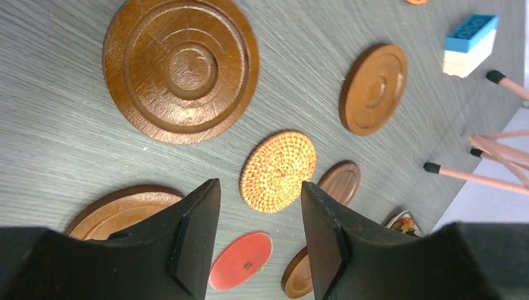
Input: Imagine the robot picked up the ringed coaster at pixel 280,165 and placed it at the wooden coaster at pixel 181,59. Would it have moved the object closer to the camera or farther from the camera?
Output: closer
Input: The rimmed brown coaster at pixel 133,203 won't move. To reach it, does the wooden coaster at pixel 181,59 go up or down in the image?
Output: down
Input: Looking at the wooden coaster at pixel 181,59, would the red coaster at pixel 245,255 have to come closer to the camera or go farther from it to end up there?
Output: closer
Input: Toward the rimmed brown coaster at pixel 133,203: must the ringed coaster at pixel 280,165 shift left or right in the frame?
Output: left
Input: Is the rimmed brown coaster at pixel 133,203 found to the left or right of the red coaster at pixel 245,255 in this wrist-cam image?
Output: left
